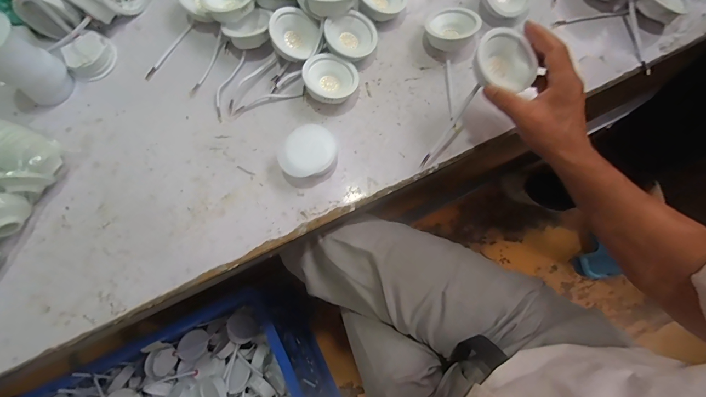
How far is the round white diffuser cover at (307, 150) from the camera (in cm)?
42.6
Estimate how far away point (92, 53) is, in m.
0.464
